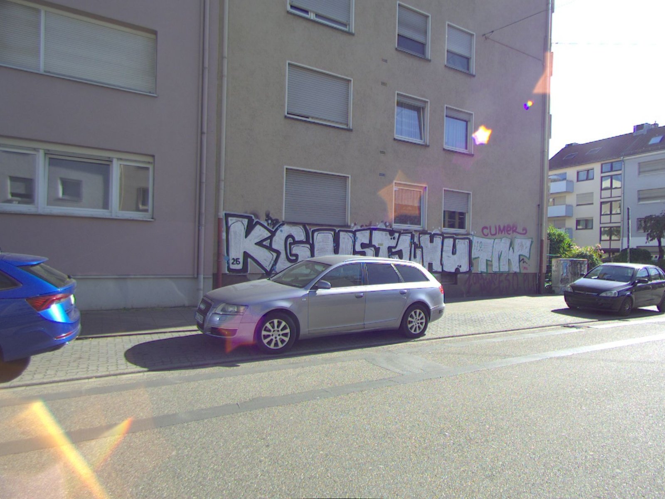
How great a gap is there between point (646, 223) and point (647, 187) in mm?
9731

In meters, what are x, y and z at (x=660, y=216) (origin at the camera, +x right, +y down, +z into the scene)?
(27.40, -2.61, 33.54)

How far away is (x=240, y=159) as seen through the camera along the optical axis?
10577 mm

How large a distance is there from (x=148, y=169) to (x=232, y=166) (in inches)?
76.5

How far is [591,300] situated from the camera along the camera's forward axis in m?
11.6

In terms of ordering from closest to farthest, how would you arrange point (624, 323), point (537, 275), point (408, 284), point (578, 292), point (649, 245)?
1. point (408, 284)
2. point (624, 323)
3. point (578, 292)
4. point (537, 275)
5. point (649, 245)

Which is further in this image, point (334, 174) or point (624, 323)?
point (334, 174)

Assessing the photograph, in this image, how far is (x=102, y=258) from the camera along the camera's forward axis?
29.7ft

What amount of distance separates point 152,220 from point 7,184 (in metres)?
5.66

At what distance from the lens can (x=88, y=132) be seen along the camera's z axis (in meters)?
8.92

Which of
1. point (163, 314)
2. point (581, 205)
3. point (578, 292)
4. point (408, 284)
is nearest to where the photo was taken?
point (408, 284)

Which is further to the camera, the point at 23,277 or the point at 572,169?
the point at 572,169

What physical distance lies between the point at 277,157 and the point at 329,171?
5.48 ft

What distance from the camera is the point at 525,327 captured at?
8.88 m

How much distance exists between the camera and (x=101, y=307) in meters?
9.01

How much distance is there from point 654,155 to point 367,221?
43368 mm

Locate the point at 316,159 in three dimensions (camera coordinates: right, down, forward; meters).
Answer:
(-0.43, -2.46, 11.64)

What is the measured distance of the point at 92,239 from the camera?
29.4 ft

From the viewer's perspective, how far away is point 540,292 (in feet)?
52.1

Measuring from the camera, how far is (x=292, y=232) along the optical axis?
11.2 m

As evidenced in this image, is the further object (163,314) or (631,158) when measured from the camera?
(631,158)

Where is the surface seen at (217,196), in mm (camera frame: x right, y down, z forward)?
(-2820, -1252, 10157)

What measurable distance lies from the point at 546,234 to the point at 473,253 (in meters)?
6.85
